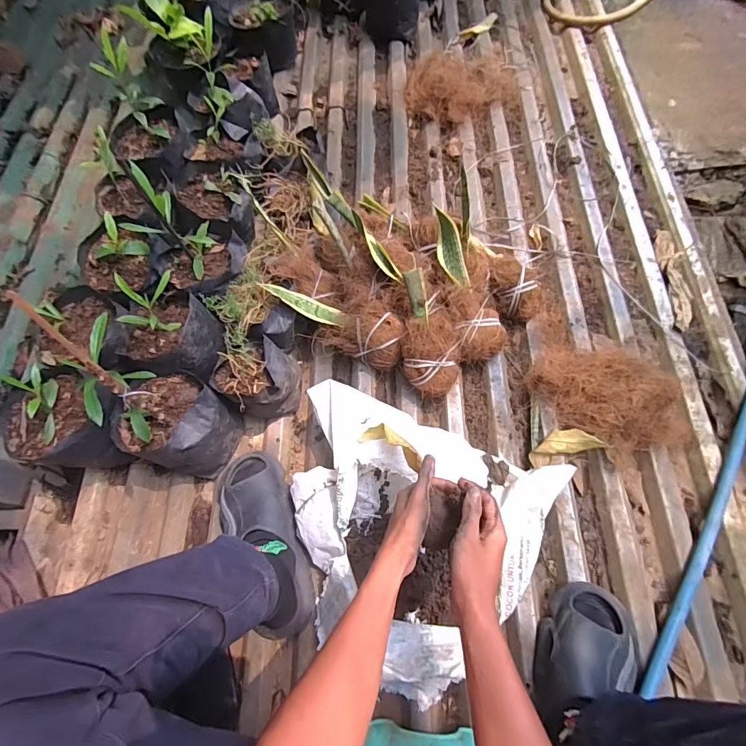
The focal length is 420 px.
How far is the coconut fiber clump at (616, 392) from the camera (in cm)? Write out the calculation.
Edge pixels: (531, 365), (686, 430)
True span ≈ 29.6 cm
Span in pixels = √((686 − 531)² + (430 − 365)²) = 168 px
Distance = focal length × true span / span in pixels = 420 × 29.6 / 168 = 74.0 cm
